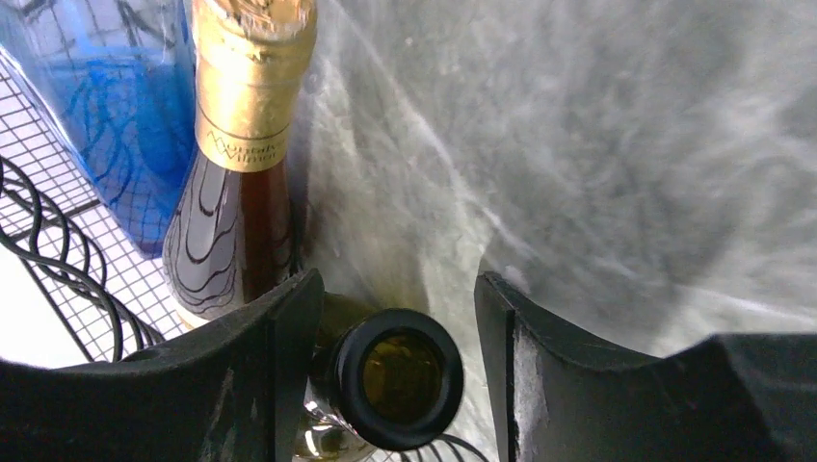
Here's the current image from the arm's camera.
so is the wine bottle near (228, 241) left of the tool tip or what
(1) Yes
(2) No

(1) Yes

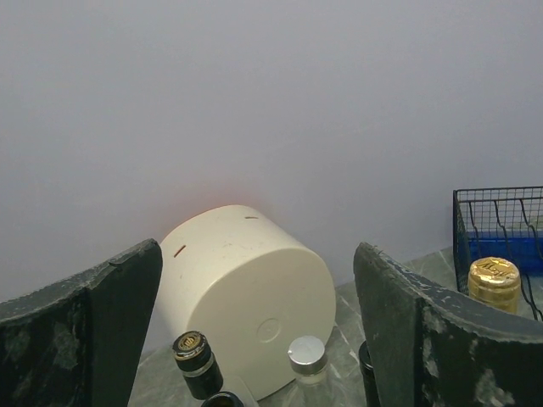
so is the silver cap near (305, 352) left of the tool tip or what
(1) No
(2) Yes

(1) No

